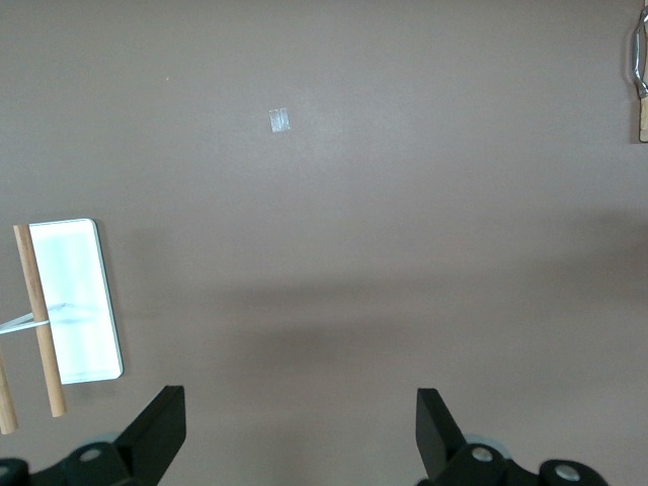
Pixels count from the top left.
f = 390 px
<question>Does the spot at [250, 196] lie farther from the camera than the spot at [117, 439]?
[A] No
[B] Yes</question>
<answer>[B]</answer>
<question>please estimate depth for the spot at [33, 201]
[A] 34.2 centimeters
[B] 55.8 centimeters</question>
<answer>[B]</answer>
<question>Estimate depth: the spot at [158, 264].
[A] 57.2 centimeters
[B] 36.1 centimeters
[C] 90.7 centimeters</question>
<answer>[A]</answer>
